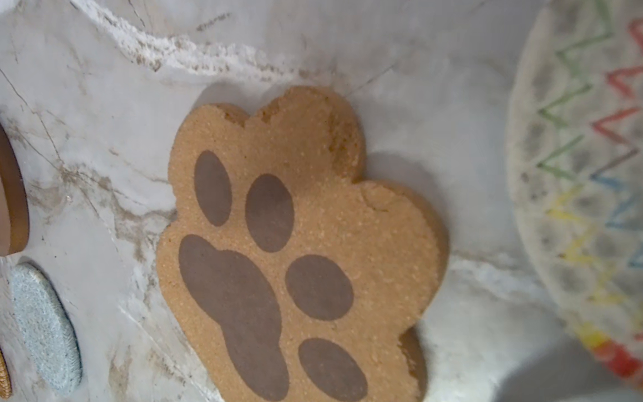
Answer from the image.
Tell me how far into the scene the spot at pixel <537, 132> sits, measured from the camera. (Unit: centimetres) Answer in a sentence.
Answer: The camera sees the spot at pixel <537, 132> at a depth of 7.7 centimetres.
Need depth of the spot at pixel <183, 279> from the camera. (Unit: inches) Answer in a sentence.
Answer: From the viewpoint of this photo, the spot at pixel <183, 279> is 6.0 inches away.
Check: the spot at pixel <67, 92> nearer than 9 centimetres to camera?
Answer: no
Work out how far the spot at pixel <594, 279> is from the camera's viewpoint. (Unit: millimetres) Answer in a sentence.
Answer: The spot at pixel <594, 279> has a depth from the camera of 75 millimetres.
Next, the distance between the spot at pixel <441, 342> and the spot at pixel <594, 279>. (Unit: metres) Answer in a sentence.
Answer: Going straight from the spot at pixel <441, 342> to the spot at pixel <594, 279> covers 0.040 metres.
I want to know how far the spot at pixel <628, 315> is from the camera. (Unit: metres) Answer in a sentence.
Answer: The spot at pixel <628, 315> appears at a camera distance of 0.073 metres.
